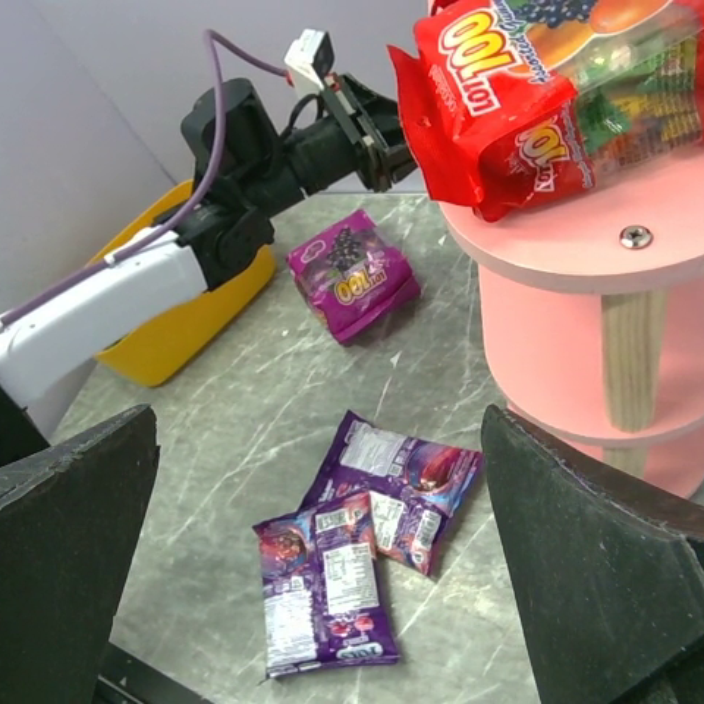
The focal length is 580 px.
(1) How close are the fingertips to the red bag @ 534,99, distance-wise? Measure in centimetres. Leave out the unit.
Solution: 19.1
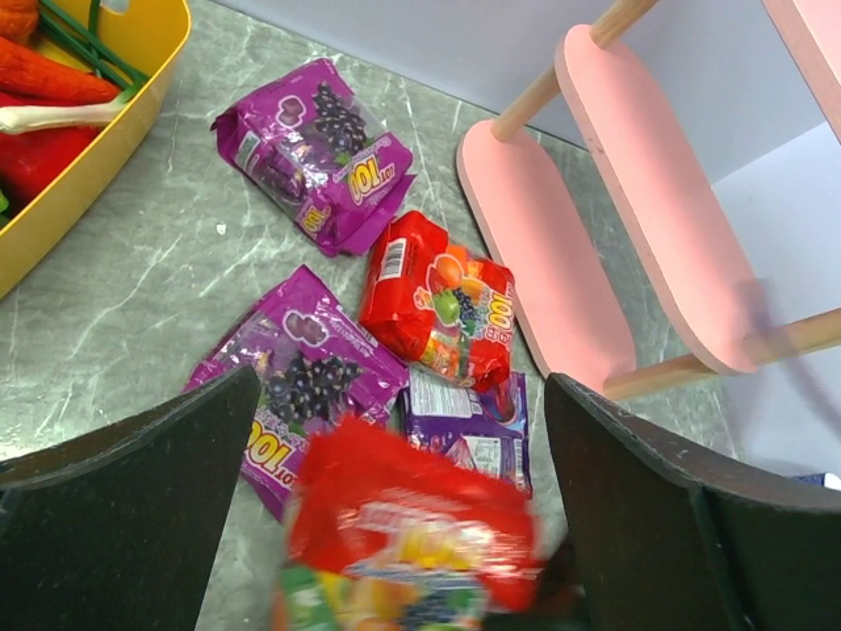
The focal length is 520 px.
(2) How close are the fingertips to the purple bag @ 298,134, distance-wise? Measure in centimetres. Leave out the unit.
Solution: 36.4
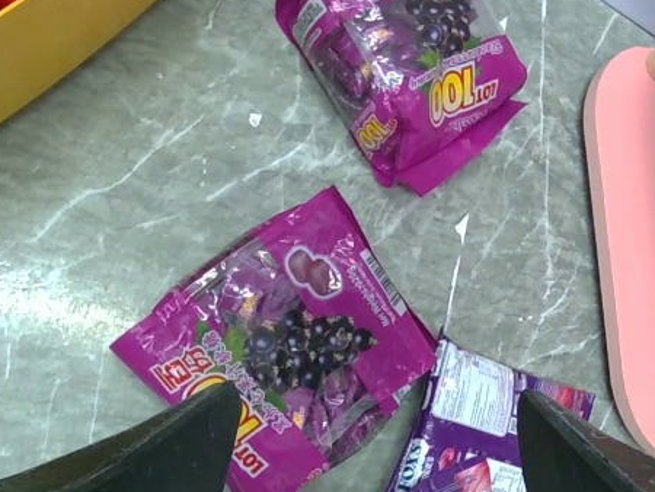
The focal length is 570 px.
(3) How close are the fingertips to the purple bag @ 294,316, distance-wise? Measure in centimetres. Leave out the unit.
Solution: 19.8
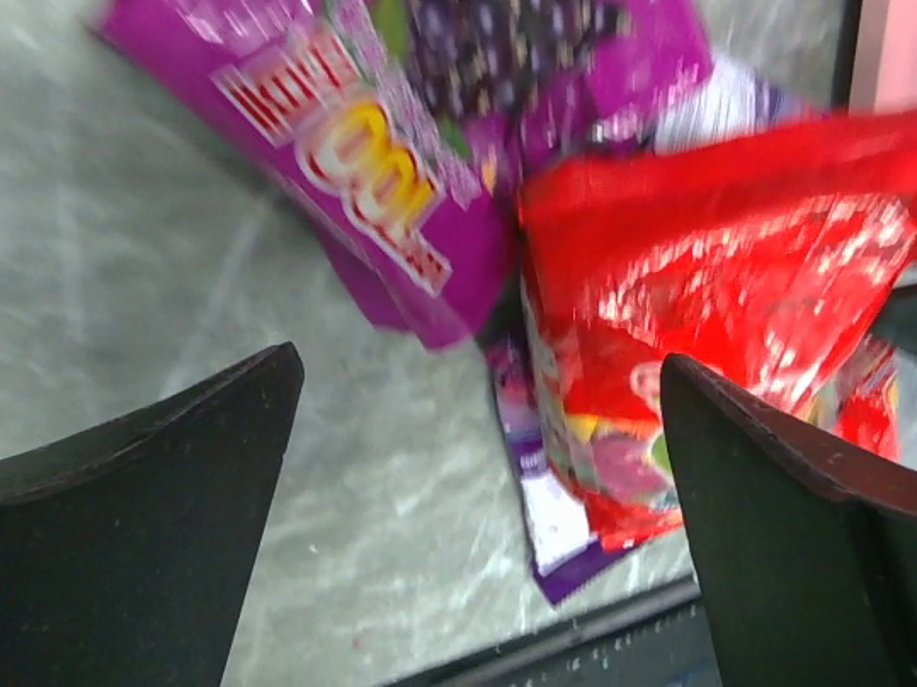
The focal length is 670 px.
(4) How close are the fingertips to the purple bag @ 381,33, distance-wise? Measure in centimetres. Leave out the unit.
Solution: 8.6
